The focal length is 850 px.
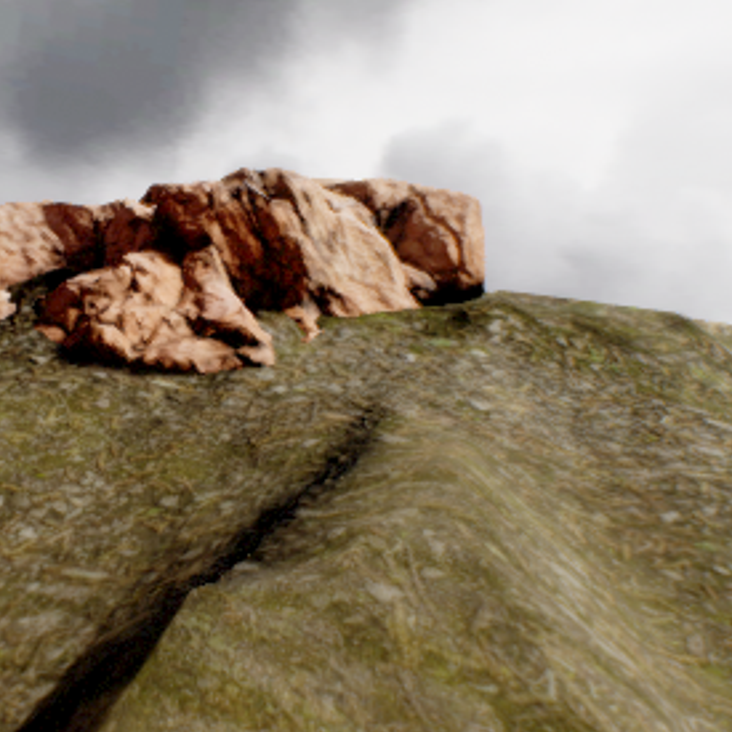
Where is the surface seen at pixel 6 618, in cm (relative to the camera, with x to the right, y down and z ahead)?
(-1114, 790, 2494)

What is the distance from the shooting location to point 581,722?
1762 centimetres

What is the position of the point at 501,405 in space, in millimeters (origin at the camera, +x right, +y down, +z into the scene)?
(6303, 1963, 45732)

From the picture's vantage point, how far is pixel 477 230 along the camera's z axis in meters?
68.2

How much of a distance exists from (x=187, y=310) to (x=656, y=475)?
87.4 ft

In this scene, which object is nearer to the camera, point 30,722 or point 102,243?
point 30,722

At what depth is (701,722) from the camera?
71.7ft

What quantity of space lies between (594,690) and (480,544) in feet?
16.0

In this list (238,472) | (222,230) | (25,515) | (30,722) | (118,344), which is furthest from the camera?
(222,230)

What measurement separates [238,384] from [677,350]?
96.6 ft

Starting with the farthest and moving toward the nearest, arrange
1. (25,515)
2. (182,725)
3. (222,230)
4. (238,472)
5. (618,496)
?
(222,230)
(618,496)
(238,472)
(25,515)
(182,725)

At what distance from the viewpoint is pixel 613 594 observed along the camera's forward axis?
2781 cm

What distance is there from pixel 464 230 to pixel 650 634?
1750 inches

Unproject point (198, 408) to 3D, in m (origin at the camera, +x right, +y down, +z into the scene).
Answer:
(-8.80, 2.22, 43.22)

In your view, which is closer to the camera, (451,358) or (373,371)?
(373,371)

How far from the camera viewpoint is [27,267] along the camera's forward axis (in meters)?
58.3

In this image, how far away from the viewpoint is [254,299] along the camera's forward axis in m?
56.8

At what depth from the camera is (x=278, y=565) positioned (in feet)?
69.4

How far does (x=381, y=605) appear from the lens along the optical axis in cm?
1905

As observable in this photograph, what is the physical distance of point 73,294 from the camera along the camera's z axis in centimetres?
5119

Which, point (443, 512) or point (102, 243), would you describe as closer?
point (443, 512)

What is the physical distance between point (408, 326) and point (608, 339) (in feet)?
41.4

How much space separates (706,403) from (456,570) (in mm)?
35272
